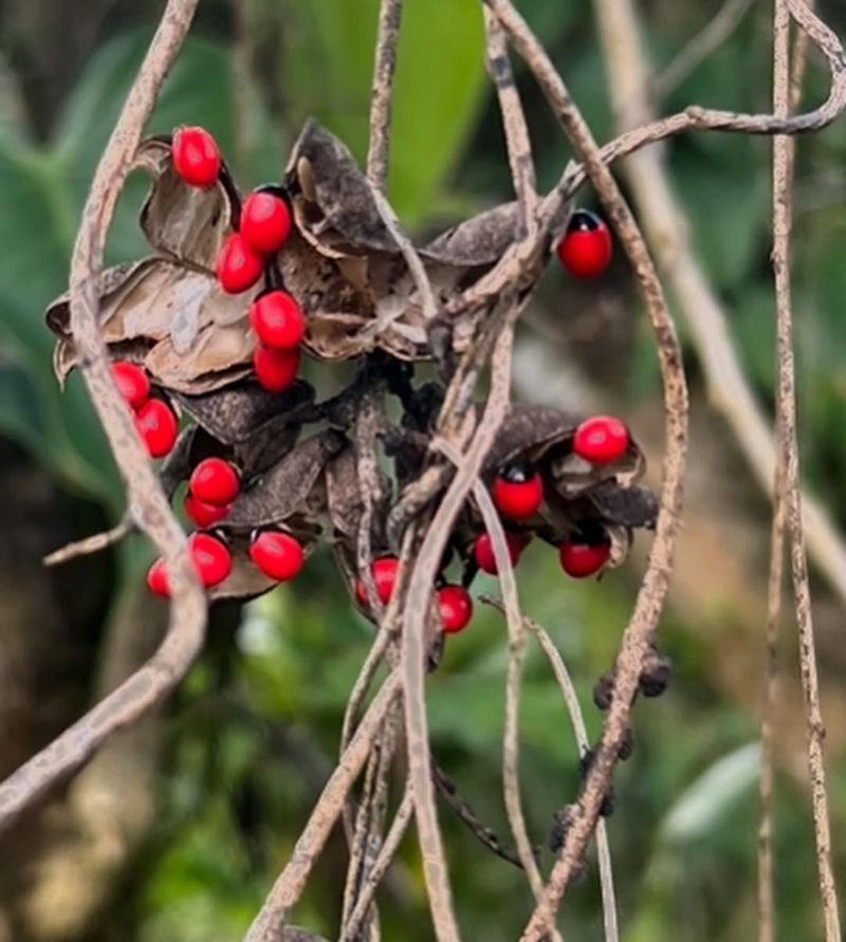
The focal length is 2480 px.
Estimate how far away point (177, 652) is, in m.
0.199
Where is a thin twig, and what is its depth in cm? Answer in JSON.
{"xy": [513, 676], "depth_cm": 23.0}
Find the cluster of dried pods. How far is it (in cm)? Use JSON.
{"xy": [330, 309], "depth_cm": 26.6}
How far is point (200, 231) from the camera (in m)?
0.271
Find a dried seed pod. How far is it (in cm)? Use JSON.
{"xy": [287, 485], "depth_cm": 26.7}
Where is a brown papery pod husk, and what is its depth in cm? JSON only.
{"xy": [379, 255], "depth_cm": 26.1}
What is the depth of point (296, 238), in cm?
26.3
